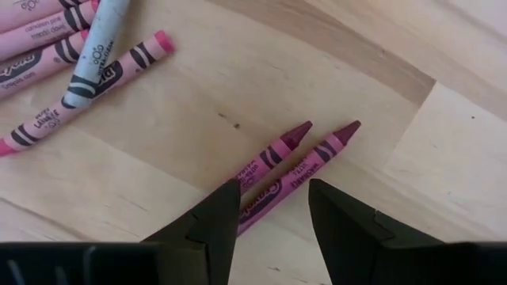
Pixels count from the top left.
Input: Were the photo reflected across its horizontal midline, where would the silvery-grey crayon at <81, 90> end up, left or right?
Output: left
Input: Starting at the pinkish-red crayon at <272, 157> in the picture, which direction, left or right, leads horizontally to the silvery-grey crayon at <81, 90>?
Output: left
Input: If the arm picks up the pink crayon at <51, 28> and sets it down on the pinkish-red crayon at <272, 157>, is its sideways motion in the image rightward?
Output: yes
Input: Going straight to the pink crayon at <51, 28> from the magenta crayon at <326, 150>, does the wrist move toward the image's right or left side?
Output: left
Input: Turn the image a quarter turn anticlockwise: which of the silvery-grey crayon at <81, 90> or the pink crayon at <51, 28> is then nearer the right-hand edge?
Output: the silvery-grey crayon
